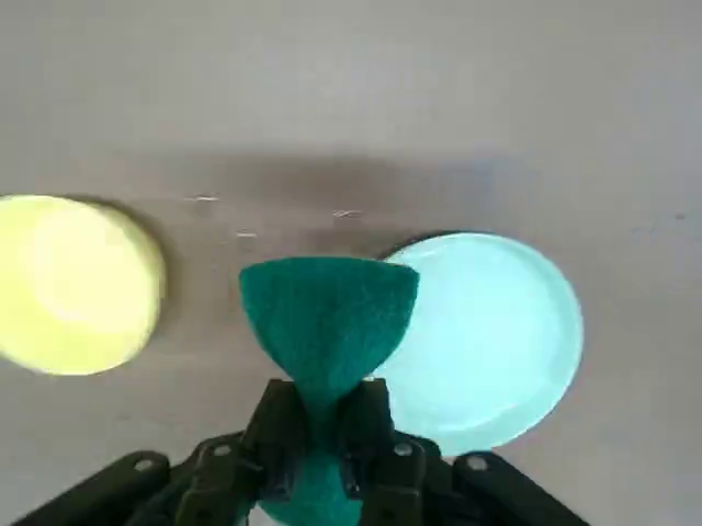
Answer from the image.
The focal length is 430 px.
The estimated distance from the yellow dish at 71,283 to the sponge at 328,318 is 10.1 inches.
From the lens, the surface at 110,191 is about 11.4 inches away.
Seen from the camera, of the yellow dish at 71,283 and the sponge at 328,318 the further one is the yellow dish.
Of the surface at 553,425 and the surface at 109,150, the one nearer the lens is the surface at 109,150.
From the lens, the surface at 241,78 is about 10.7 inches away.
The estimated depth of the surface at 303,153 from the camera is 11.3 inches.
